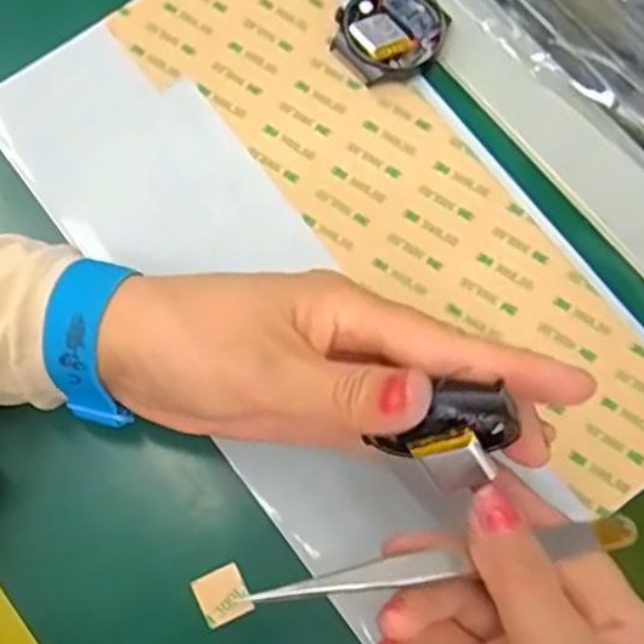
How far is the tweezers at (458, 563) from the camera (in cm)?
23.3
